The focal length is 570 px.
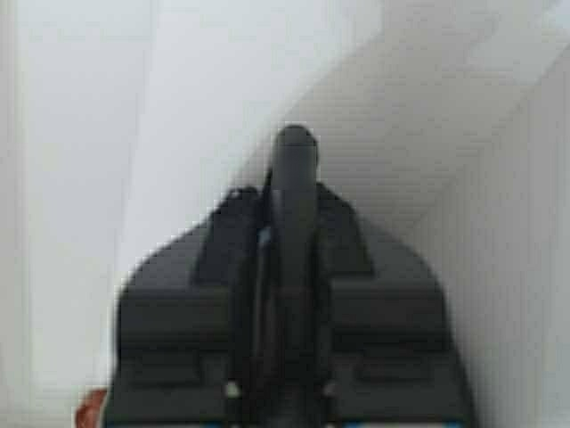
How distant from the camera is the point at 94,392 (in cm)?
50.3
